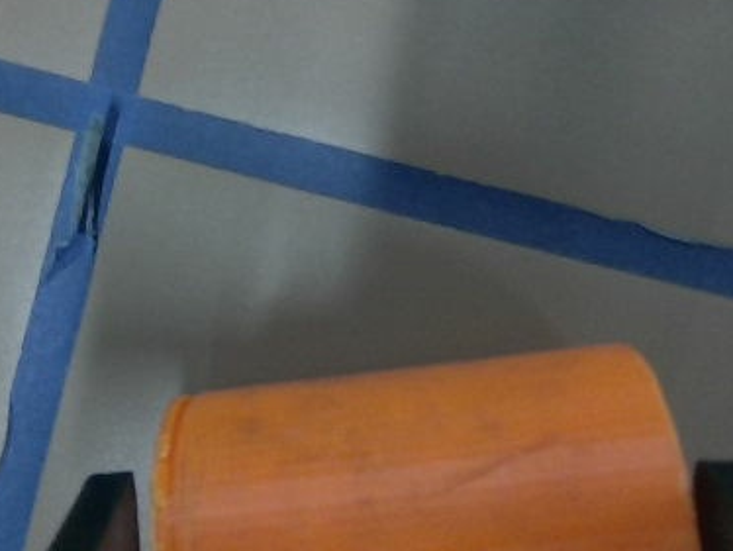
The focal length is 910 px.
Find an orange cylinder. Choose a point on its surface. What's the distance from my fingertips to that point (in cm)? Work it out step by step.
Where the fingertips would meet: pixel (406, 488), depth ≈ 16.0 cm
Orange cylinder: pixel (422, 461), depth ≈ 13.9 cm
Ahead = object depth − fingertip depth = 13.9 − 16.0 = -2.1 cm
Right of the fingertips ≈ 0.1 cm
Down from the fingertips ≈ -1.2 cm
Total distance = √(ahead² + right² + down²) = √((-2.1)² + 0.1² + (-1.2)²) = 2.4 cm
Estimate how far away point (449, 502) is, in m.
0.136
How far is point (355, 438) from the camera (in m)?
0.142
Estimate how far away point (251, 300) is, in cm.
17.9
